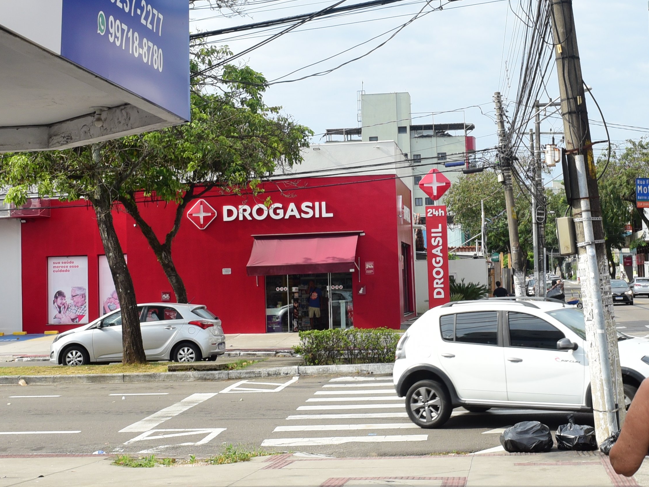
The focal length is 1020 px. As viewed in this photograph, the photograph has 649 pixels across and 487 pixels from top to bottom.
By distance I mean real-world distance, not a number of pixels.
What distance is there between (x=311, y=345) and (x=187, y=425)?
700cm

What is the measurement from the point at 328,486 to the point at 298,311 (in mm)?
27368

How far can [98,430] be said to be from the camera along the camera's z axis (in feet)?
50.3

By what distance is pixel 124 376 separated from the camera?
21914 mm

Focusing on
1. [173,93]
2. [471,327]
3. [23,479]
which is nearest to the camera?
[173,93]

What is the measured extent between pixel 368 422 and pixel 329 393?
12.4 feet

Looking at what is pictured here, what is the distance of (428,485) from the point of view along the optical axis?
30.4 ft

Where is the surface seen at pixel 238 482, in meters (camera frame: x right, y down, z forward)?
(-0.80, 2.23, 9.87)

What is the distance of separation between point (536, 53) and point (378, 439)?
9.77 metres

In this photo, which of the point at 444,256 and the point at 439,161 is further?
the point at 439,161

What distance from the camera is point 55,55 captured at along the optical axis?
6.33 meters

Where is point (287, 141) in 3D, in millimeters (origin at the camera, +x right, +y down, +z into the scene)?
(-945, -2680, 26529)

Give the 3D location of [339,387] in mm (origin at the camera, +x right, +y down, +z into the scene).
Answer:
(297, 2645, 19180)

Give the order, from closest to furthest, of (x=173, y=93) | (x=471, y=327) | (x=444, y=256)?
(x=173, y=93)
(x=471, y=327)
(x=444, y=256)

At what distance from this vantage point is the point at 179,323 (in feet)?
81.3

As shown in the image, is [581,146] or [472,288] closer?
[581,146]

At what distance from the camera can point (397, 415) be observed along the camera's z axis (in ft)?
49.4

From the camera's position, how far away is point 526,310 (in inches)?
504

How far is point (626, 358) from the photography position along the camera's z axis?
1253 centimetres

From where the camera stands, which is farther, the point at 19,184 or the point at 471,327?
the point at 19,184

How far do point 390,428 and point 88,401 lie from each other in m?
7.10

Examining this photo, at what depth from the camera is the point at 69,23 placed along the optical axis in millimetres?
6525

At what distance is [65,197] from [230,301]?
568 inches
